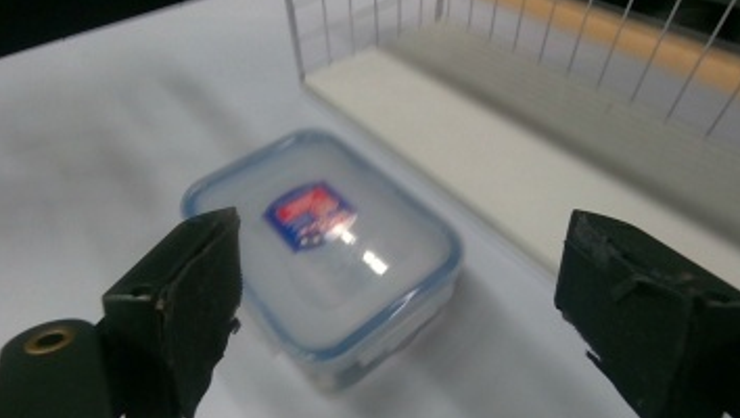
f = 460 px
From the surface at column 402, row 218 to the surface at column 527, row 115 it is 15.9 cm.
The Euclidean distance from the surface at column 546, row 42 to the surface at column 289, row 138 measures 25.4 cm.
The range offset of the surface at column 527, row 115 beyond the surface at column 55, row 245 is 4.9 cm.
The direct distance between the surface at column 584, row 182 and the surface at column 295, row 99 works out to 22.1 cm.
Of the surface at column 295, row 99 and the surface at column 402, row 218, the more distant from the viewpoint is the surface at column 295, row 99.
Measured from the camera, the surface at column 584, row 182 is 27.0 cm away.
